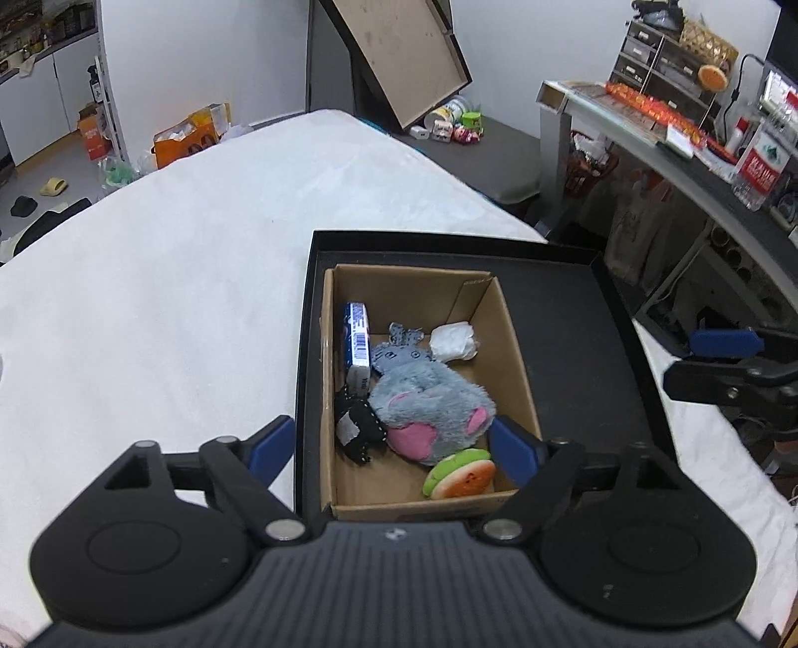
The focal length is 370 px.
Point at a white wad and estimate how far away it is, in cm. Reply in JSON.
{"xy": [453, 342], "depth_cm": 36.5}
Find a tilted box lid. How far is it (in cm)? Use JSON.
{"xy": [404, 54], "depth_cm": 71.3}
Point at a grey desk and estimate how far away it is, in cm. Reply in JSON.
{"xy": [673, 149], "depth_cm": 34.9}
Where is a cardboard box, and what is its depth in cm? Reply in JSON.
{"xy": [513, 351], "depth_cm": 30.5}
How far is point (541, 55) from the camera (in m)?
0.730
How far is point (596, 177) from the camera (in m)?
0.633
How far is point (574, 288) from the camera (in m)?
0.490
